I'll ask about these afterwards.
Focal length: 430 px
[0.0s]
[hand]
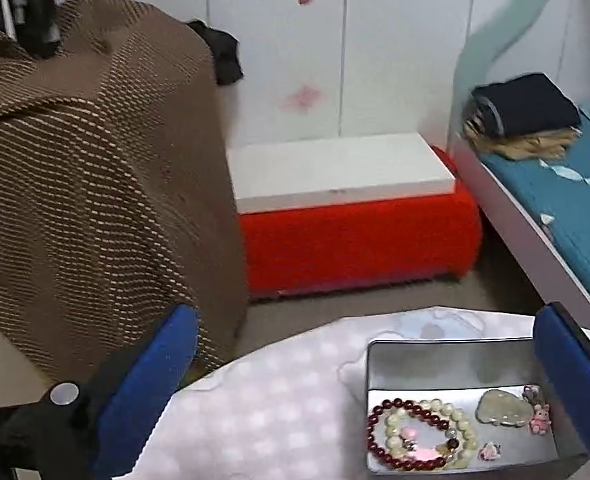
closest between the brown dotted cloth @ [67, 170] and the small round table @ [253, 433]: the small round table
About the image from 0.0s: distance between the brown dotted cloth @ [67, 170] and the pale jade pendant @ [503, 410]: 544 mm
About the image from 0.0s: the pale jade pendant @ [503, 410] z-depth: 271 mm
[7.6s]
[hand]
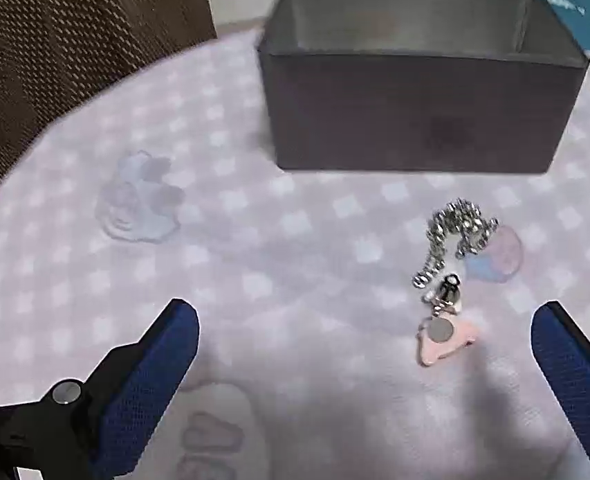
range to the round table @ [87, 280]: 186 mm
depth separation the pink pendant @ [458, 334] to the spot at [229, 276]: 33 mm
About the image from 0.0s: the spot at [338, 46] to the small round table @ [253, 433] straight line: 1122 mm
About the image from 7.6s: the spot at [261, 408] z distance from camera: 146 mm
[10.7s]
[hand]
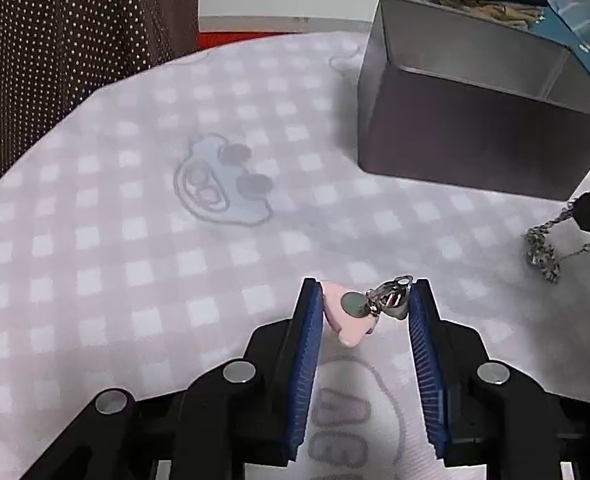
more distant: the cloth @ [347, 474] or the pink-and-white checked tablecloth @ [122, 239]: the pink-and-white checked tablecloth
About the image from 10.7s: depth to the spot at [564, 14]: 1169 mm
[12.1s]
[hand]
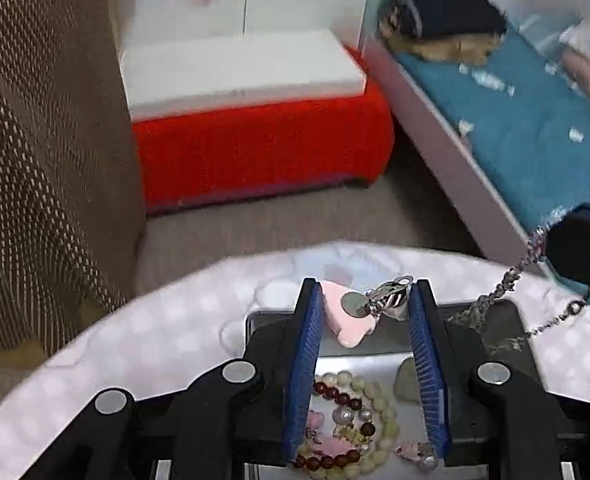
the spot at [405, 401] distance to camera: 239 mm
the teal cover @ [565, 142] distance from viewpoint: 862 mm
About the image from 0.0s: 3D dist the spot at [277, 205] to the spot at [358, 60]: 505 mm
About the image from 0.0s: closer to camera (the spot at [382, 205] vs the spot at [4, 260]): the spot at [4, 260]
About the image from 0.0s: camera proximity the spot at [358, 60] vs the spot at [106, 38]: the spot at [106, 38]
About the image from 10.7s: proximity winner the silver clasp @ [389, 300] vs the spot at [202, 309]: the silver clasp @ [389, 300]
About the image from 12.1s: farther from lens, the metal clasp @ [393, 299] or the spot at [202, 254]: the spot at [202, 254]
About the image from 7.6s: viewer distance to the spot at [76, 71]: 506 mm
